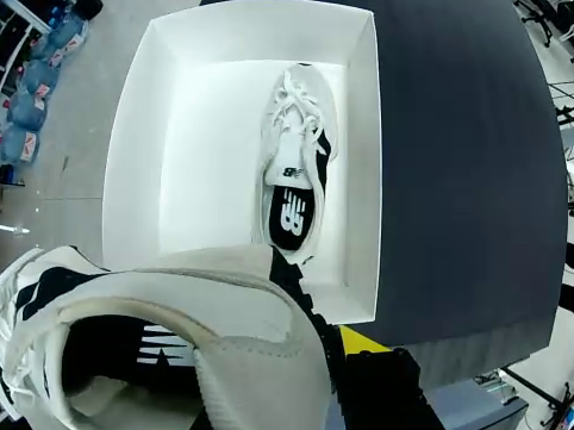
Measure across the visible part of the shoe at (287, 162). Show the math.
Actual size: about 8.0 cm
Edge pixels: (261, 160), (327, 166)
Size in the image = sqrt((327 - 261)^2 + (166 - 160)^2) = 66 px
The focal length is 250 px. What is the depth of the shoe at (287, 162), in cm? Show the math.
Depth = focal length * actual size / size in the image = 250 * 8.0 / 66 = 30.3 cm
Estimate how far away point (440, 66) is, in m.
0.39
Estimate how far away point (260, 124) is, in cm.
35.6
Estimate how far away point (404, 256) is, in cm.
39.2
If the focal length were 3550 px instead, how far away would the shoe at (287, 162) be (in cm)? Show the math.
Depth = focal length * actual size / size in the image = 3550 * 8.0 / 66 = 430.3 cm
